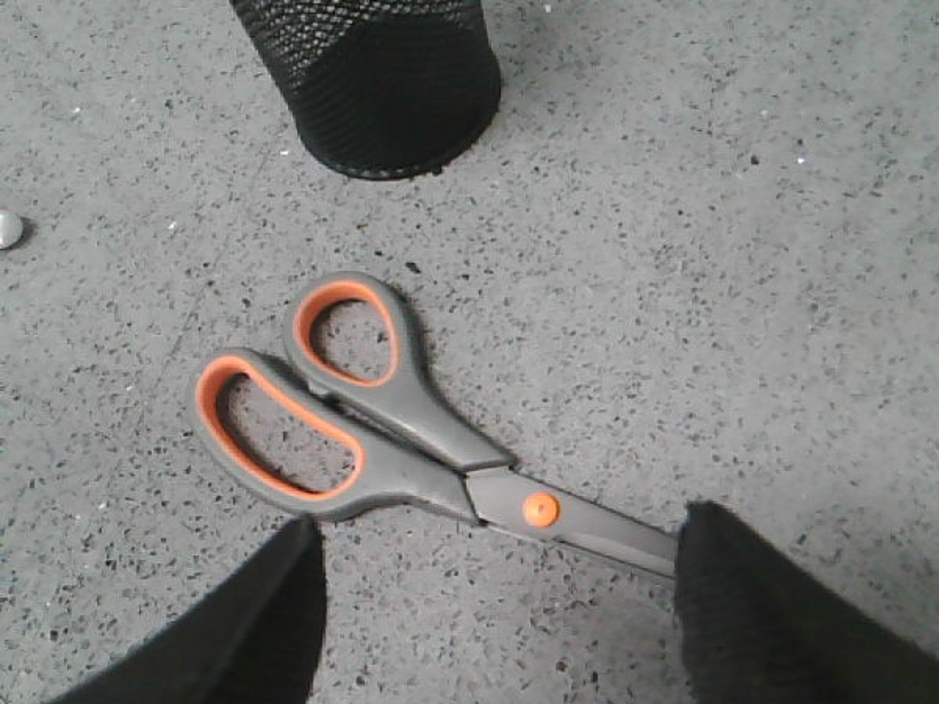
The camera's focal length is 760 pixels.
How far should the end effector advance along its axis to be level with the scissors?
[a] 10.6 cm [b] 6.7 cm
[a]
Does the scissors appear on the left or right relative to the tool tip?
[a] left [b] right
[a]
